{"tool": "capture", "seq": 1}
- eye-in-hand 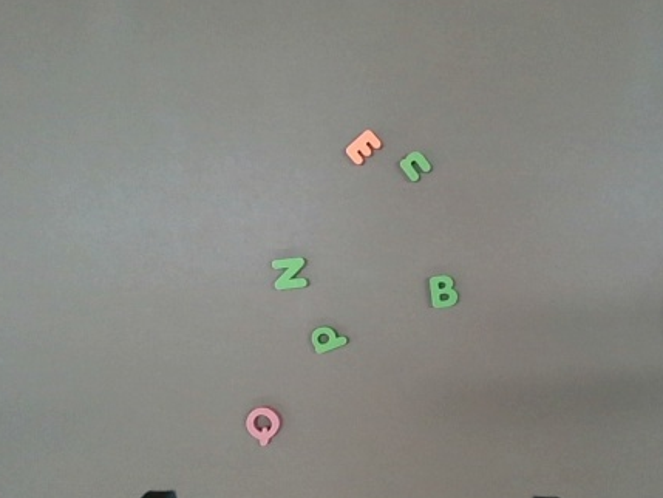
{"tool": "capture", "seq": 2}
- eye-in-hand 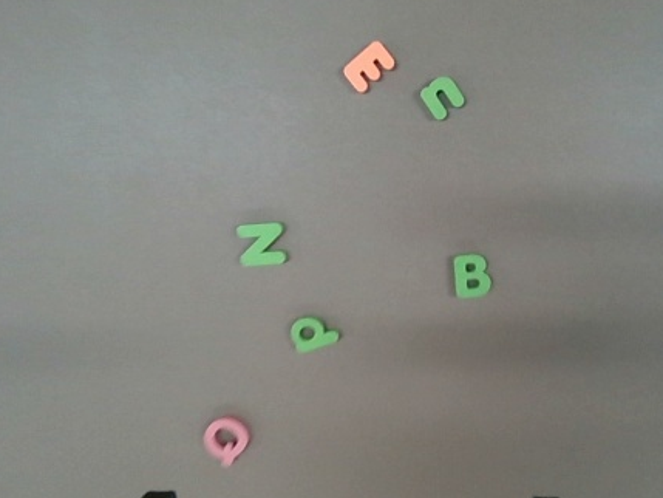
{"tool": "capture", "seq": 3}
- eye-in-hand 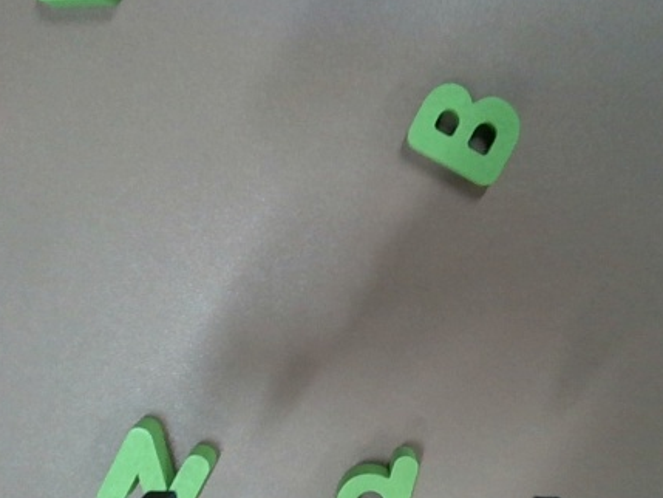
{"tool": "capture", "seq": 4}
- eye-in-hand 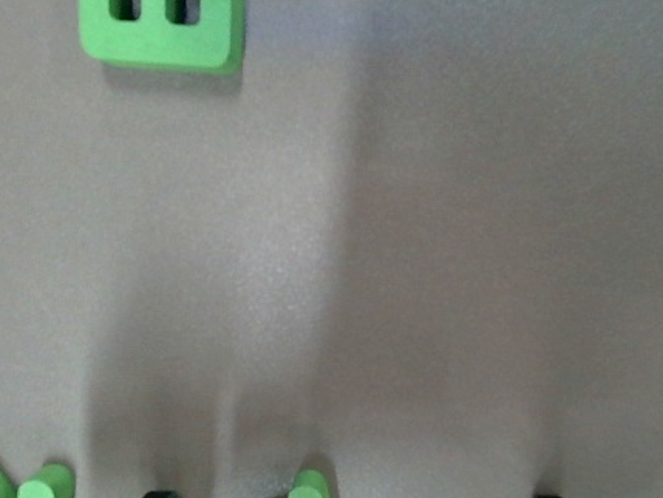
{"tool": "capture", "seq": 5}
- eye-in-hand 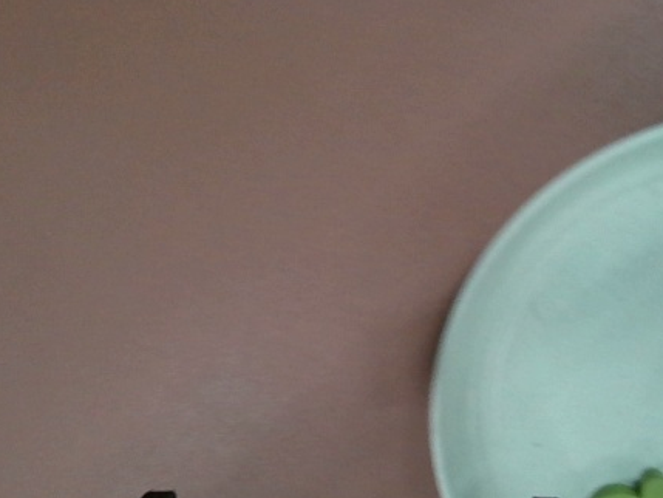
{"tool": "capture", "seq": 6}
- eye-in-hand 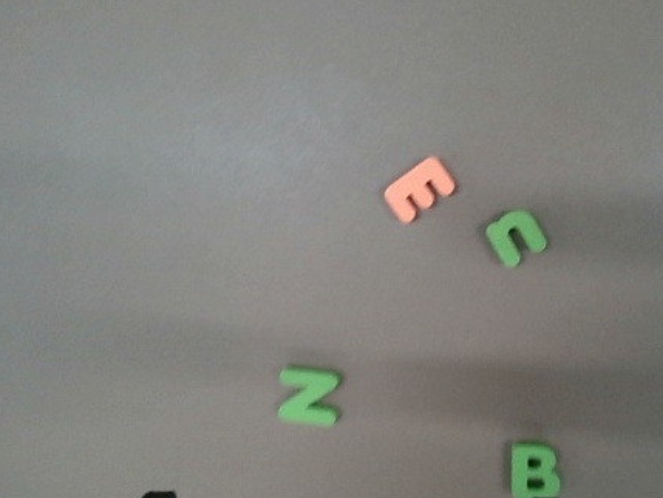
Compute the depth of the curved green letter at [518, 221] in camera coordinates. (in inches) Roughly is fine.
11 inches
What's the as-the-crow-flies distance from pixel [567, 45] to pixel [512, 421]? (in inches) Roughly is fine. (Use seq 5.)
5 inches
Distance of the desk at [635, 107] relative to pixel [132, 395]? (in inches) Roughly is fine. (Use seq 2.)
17 inches
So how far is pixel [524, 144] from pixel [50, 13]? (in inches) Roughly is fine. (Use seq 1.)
19 inches
